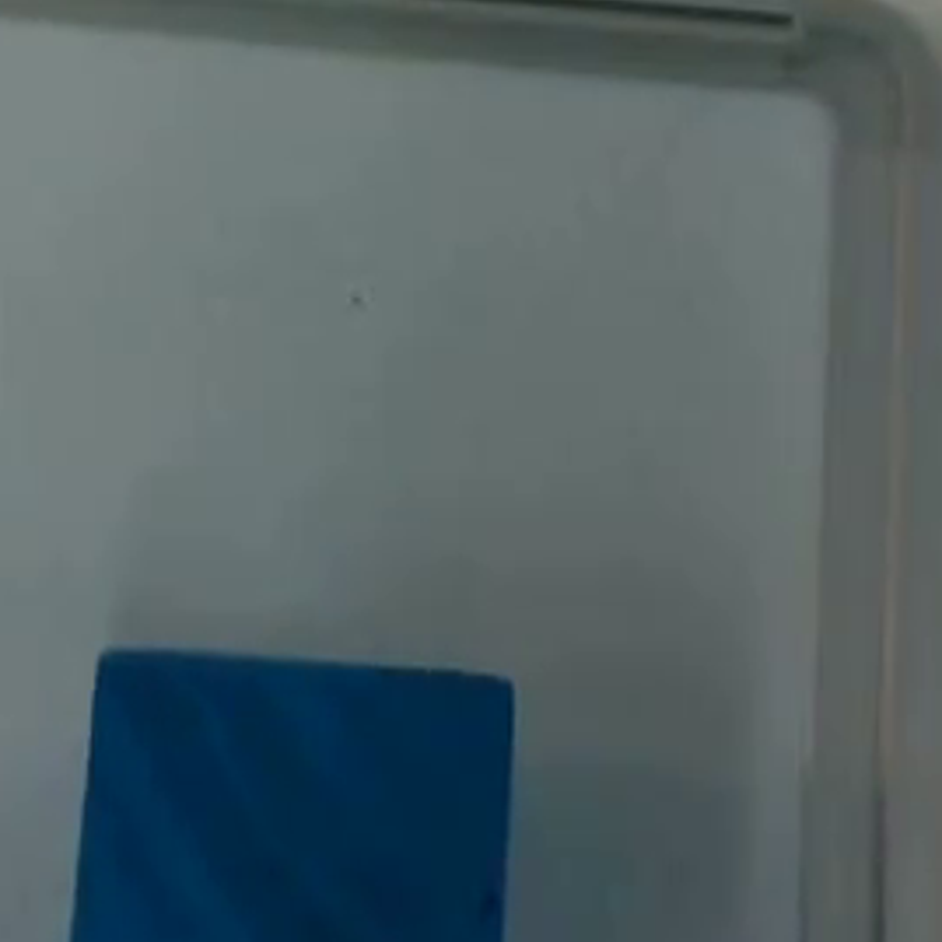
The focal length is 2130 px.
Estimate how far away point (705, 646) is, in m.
0.30
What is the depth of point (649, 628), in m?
0.30
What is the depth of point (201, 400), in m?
0.31
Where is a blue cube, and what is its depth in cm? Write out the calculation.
Position in the image: (292, 880)
Opposite edges: (80, 866), (506, 896)
Apparent size = √((506 − 80)² + (896 − 866)²) = 427 px
Real size ≈ 4.8 cm
Depth = focal length × real size / apparent size = 2130 × 4.8 / 427 = 23.9 cm
